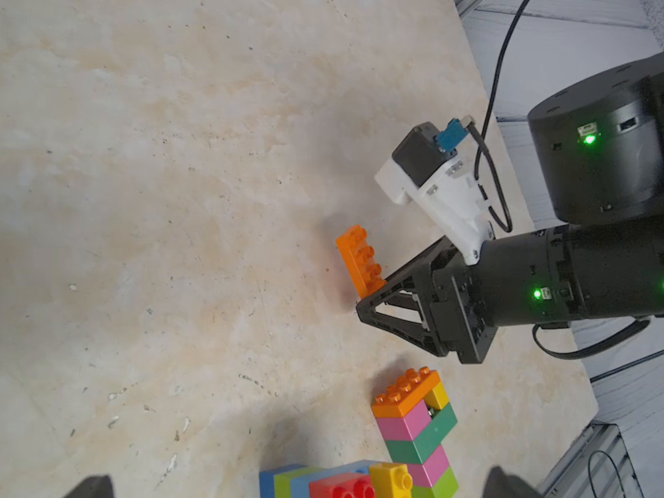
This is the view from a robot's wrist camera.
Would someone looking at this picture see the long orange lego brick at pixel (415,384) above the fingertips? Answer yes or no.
Yes.
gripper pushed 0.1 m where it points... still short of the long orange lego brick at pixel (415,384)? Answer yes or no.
Yes.
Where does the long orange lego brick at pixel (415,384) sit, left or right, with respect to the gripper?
Right.
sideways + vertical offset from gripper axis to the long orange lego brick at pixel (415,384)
0.108 m right, 0.151 m down.
